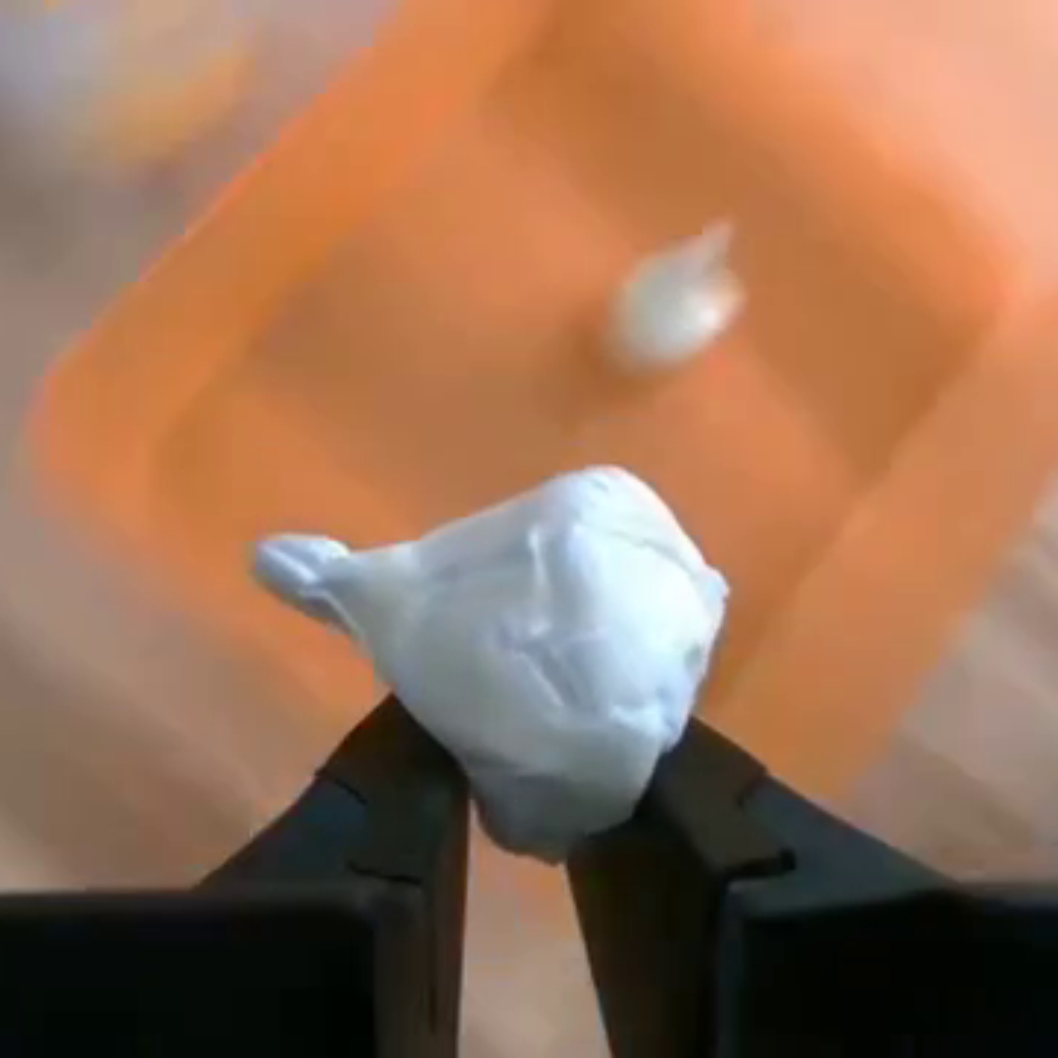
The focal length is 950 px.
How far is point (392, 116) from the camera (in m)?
0.279
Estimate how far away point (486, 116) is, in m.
0.283
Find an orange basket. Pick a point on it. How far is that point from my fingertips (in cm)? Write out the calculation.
Where the fingertips would meet: pixel (531, 693), depth ~ 10.9 cm
Orange basket: pixel (1009, 442), depth ~ 29.6 cm
Forward = object depth - fingertip depth = 29.6 - 10.9 = 18.7 cm
Right of the fingertips ~ 16.8 cm
Down from the fingertips ~ -4.6 cm
Total distance = sqrt(forward**2 + right**2 + down**2) = sqrt(18.7**2 + 16.8**2 + (-4.6)**2) = 25.6 cm
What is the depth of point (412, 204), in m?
0.278
